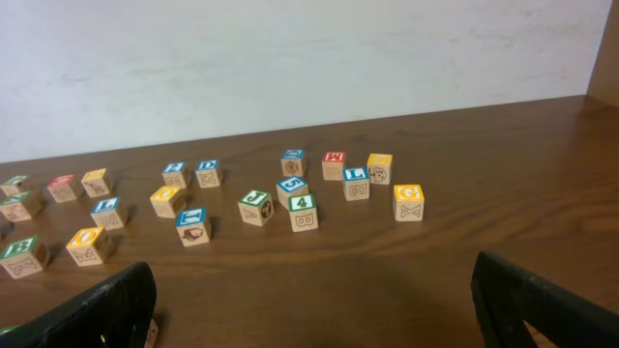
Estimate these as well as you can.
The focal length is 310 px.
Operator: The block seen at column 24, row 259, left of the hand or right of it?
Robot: I'm going with left.
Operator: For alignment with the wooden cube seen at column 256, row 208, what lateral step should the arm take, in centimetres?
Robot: Maybe 5.9 centimetres to the left.
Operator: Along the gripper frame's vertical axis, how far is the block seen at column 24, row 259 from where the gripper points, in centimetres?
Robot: It's 15.6 centimetres down in the gripper's frame.
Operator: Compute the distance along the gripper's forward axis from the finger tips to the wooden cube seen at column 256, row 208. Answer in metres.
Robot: Looks like 0.242 metres.
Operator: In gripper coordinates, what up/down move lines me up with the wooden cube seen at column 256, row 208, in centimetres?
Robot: Shift 11.8 centimetres down.
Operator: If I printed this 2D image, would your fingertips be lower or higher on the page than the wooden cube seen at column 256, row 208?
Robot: The fingertips are lower in the 2D image.
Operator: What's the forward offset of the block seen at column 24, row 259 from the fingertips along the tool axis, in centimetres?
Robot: About 19.5 centimetres along the axis.
